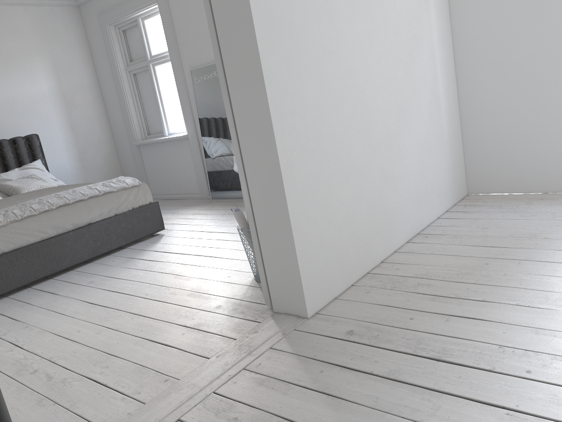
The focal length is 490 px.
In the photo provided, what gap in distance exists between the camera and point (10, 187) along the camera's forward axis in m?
4.96

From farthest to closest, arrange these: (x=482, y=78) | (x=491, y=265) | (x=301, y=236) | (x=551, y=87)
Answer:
(x=482, y=78) > (x=551, y=87) > (x=491, y=265) > (x=301, y=236)

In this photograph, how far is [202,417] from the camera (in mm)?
1760

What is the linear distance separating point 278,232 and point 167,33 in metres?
4.22

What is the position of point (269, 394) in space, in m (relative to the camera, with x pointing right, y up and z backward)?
(-0.04, -0.69, -1.82)

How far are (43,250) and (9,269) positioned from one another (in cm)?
27

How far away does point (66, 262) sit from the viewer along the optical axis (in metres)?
3.94

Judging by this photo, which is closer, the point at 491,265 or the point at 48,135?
the point at 491,265

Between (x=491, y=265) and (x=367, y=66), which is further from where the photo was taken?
(x=367, y=66)

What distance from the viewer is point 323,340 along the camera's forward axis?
214cm

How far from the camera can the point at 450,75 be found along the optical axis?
3735 millimetres

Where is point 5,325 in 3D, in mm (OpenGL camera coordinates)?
(-1726, -725, -3052)

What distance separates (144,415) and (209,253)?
6.43 ft

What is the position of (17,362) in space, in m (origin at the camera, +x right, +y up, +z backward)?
(-1.35, -0.78, -2.49)

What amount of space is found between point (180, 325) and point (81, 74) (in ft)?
17.3

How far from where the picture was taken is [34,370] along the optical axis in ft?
7.77

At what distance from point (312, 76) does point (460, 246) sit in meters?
1.38

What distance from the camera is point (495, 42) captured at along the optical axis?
11.7 feet

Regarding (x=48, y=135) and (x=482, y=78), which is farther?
(x=48, y=135)

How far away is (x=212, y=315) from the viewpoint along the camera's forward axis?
2618 millimetres

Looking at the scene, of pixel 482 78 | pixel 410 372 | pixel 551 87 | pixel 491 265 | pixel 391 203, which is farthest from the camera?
pixel 482 78

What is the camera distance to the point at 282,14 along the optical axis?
86.9 inches

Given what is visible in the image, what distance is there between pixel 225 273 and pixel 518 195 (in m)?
2.31
